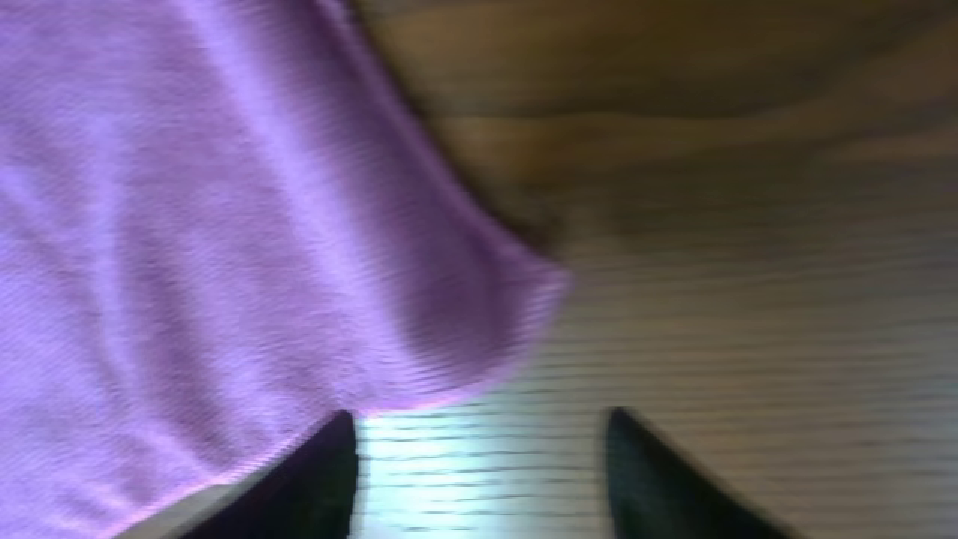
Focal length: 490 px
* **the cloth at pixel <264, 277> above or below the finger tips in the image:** above
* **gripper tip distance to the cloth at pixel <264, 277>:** 3.4 inches
